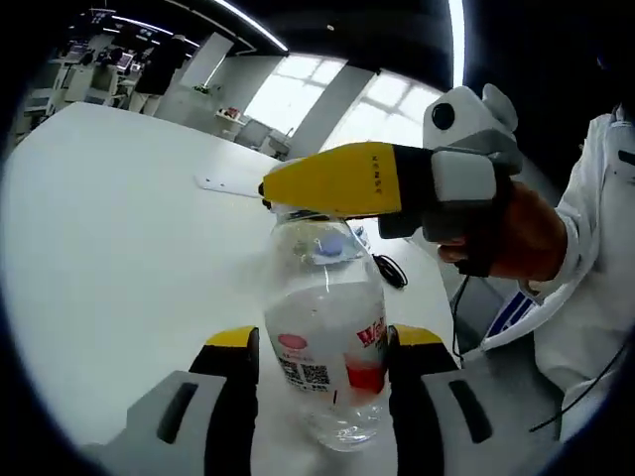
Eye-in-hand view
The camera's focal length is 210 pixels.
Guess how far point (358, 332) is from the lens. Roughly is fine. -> around 7cm
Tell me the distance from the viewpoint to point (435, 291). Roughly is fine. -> around 69cm
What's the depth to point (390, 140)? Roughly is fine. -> around 245cm
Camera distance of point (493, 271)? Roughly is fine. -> around 12cm
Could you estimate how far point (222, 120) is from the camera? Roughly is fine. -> around 273cm
